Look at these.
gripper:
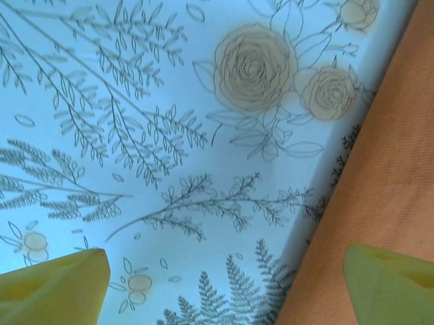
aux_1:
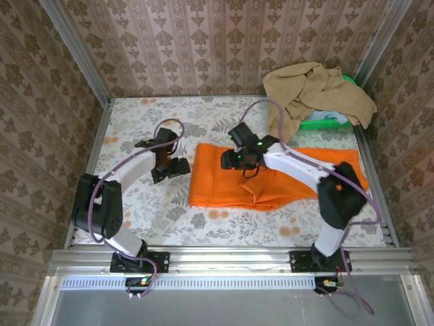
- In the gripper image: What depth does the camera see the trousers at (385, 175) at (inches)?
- 4.8 in.
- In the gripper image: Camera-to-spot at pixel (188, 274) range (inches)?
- 5.9 in.
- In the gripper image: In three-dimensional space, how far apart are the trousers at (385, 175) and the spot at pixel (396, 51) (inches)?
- 2.3 in.
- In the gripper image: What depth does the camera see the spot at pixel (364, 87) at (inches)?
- 5.3 in.
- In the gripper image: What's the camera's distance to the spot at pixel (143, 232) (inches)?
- 5.5 in.
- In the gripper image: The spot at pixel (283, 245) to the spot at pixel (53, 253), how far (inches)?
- 4.9 in.
